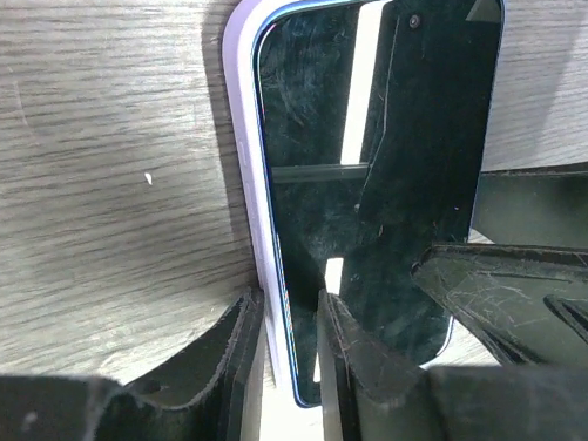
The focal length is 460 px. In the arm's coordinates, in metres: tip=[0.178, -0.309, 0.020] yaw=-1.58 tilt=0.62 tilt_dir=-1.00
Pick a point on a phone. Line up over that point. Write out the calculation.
Phone: pixel (360, 73)
Where the gripper would land: (290, 299)
Gap right in the picture ≈ 0.016 m
Gap up in the picture ≈ 0.069 m
Picture right, in the arm's axes = (cos(yaw), sin(yaw)) = (cos(-1.58), sin(-1.58)) = (-0.009, -1.000)
Picture up, in the arm's axes = (-sin(yaw), cos(yaw)) = (1.000, -0.009)
Move = gap right × picture right + gap up × picture up = 0.016 × (-0.009, -1.000) + 0.069 × (1.000, -0.009) = (0.069, -0.017) m
Goal = tip + move = (0.178, -0.309) + (0.069, -0.017) = (0.247, -0.326) m
Length of the move = √(0.069² + (-0.017)²) = 0.071 m
Lined up before moving (within 0.02 m)? 0.071 ≥ 0.02, so no
